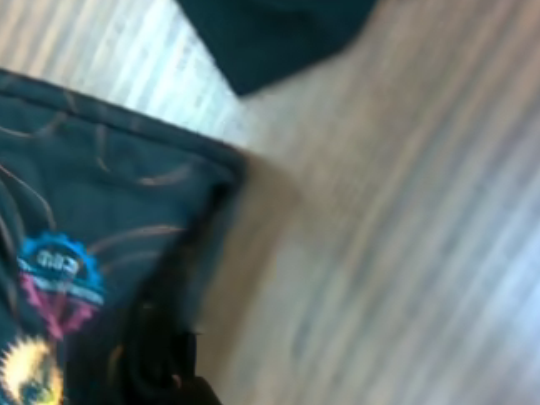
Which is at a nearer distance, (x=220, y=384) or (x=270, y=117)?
(x=270, y=117)

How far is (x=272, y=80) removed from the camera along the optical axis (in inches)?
7.23

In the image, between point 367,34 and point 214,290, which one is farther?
point 214,290

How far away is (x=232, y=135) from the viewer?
200 millimetres

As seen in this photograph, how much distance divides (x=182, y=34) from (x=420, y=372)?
0.154 meters

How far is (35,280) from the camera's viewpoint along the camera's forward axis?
0.208m

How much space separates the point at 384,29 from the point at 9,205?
0.154 m

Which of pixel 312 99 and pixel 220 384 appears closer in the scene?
pixel 312 99

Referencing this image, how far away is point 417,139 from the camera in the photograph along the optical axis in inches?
7.85

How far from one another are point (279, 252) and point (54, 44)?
0.116 m

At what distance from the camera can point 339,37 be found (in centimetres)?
18.0

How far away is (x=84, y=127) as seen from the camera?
0.650ft

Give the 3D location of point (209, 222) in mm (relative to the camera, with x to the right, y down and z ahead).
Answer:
(-23, 8, 205)

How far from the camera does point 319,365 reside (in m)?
0.218

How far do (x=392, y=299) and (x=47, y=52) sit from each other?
0.159 metres

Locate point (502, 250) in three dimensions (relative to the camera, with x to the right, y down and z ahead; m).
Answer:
(0.079, 0.017, 0.207)

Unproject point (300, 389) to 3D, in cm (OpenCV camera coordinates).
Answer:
(1.1, 7.4, 22.0)

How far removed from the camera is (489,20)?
19.1 centimetres

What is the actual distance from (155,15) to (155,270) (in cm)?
9.5

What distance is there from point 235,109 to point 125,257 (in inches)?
2.78

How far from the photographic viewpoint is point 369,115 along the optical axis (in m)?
0.198
